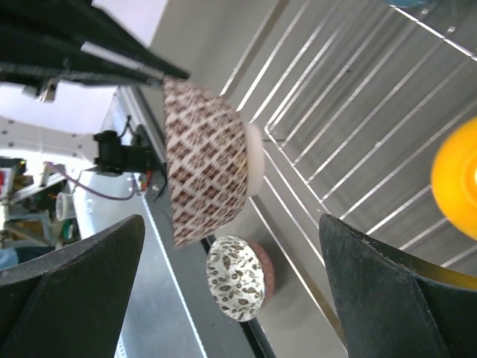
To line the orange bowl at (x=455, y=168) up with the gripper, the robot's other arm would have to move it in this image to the left.
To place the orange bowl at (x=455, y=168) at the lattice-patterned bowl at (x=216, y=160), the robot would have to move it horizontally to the left in the image.
